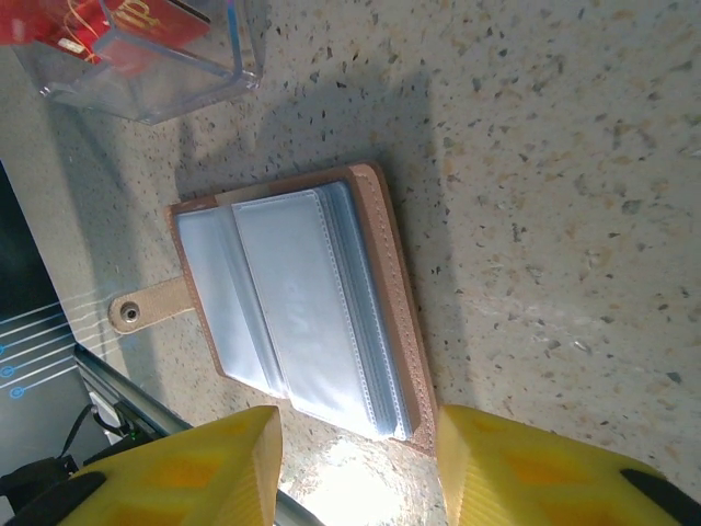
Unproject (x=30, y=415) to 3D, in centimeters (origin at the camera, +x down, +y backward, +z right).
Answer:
(23.3, -66.6, -50.6)

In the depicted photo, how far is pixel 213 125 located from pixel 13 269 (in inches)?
24.68

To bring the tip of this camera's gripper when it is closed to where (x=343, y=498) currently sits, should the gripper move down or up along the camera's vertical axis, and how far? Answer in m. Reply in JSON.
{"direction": "down", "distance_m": 0.085}

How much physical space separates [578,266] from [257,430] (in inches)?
3.15

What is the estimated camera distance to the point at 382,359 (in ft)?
0.478

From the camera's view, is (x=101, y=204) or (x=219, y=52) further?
(x=101, y=204)

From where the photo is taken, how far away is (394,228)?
0.128 meters

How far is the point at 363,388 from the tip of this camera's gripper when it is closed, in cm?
6.3

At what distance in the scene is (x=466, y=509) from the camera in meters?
0.071

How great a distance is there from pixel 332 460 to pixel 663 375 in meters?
0.162

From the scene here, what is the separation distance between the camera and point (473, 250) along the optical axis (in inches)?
4.69

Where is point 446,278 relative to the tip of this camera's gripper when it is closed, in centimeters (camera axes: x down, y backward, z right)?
(-3.1, -3.6, 2.7)

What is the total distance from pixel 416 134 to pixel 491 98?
0.023 meters

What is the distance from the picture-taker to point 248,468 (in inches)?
2.64

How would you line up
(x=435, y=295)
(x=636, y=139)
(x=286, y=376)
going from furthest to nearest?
(x=286, y=376) > (x=435, y=295) > (x=636, y=139)

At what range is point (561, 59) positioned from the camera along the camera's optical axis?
89 mm

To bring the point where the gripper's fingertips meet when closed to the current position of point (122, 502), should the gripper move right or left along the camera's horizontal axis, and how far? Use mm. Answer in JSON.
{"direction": "left", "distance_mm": 32}

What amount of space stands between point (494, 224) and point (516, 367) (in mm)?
43

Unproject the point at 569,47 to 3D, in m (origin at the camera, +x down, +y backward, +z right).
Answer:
(-0.045, -0.087, 0.045)

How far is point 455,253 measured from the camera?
0.124 m

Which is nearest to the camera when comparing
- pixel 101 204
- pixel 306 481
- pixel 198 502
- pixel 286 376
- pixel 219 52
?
pixel 198 502

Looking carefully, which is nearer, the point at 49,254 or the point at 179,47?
the point at 179,47

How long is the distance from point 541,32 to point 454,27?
0.070 ft

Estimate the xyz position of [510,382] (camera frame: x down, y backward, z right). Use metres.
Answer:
(0.034, -0.125, 0.047)

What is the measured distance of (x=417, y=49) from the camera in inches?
4.32

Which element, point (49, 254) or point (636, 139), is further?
point (49, 254)

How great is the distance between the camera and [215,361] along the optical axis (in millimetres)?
256
